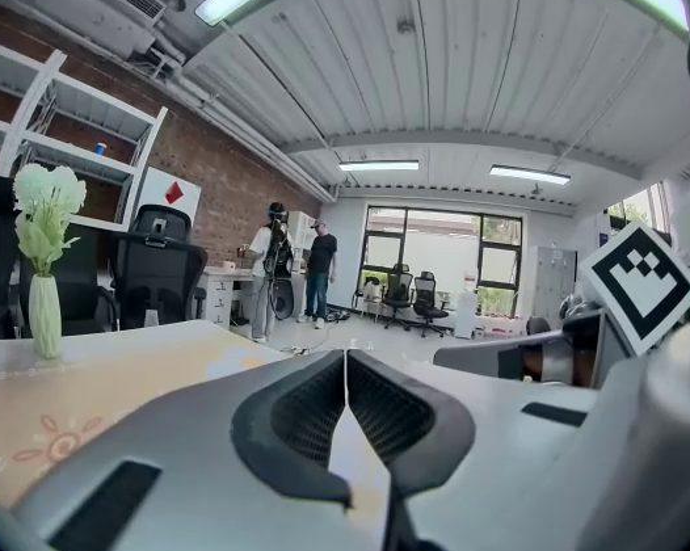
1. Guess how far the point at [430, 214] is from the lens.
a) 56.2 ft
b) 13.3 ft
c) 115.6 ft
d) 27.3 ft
b
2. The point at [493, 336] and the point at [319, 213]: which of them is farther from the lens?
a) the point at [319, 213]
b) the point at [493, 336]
a
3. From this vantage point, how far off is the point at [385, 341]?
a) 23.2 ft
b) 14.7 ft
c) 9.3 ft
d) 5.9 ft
c
